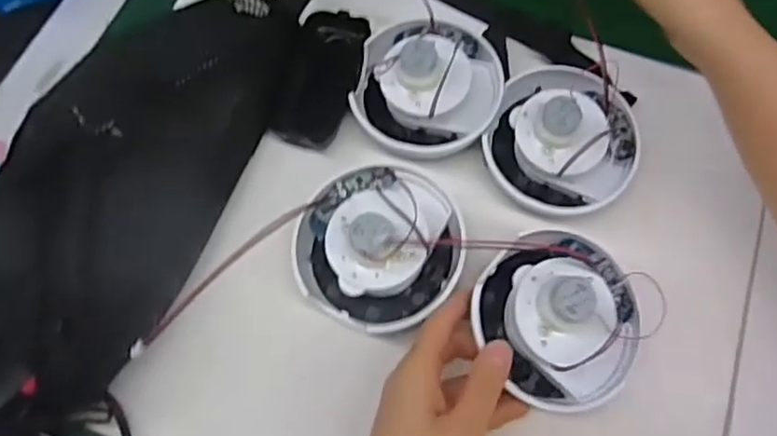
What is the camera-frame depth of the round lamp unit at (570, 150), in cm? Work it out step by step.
Edges: (480, 140), (639, 140)
Actual span across the line of sight ≈ 10.9 cm
Span in the image = 639 − 480 = 159 px
Focal length ≈ 670 px
Depth = focal length × actual span / span in the image = 670 × 10.9 / 159 = 45.9 cm
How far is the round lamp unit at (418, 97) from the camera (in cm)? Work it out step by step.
Edges: (349, 95), (502, 94)
Actual span across the line of sight ≈ 10.9 cm
Span in the image = √((502 − 349)² + (95 − 94)²) = 153 px
Depth = focal length × actual span / span in the image = 670 × 10.9 / 153 = 47.7 cm
